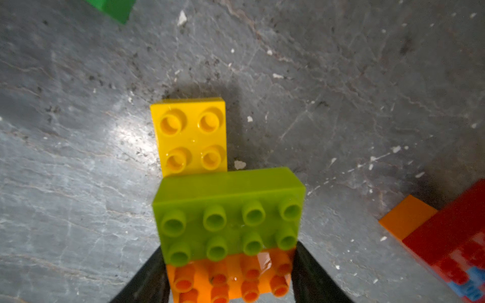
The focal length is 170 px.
Prompt: In the camera's image, would moving the yellow brick at (189, 121) straight to the left head it toward the orange brick at (411, 212)?
A) no
B) yes
Response: A

Prompt: Would nudging the orange brick at (411, 212) leftward in the camera's view give it more room from the green brick at (223, 213)?
A) yes
B) no
Response: B

Prompt: Would the orange brick at (411, 212) need a longer hook than the yellow brick at (189, 121) to pull it in to the camera?
A) no
B) yes
Response: B

Prompt: In a depth image where larger numbers mean farther from the camera, which would have the smaller value, the orange brick at (411, 212) or the yellow brick at (189, 121)?
A) the orange brick
B) the yellow brick
Response: B

